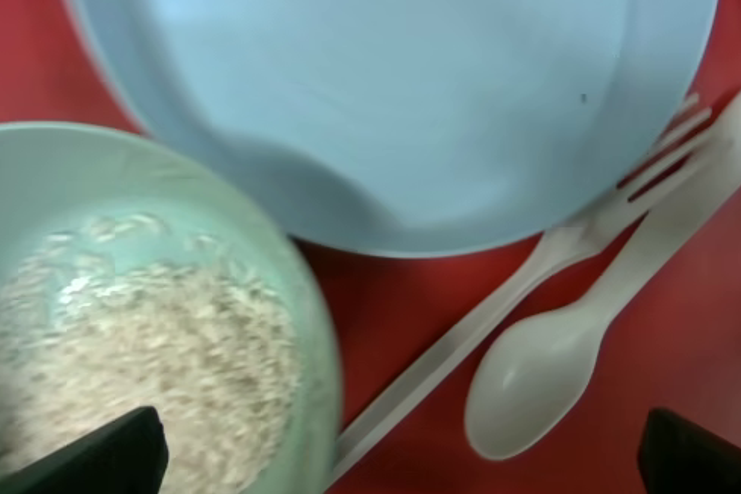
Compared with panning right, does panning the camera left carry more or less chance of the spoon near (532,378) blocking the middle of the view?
less
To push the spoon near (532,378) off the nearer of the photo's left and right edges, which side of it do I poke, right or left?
left
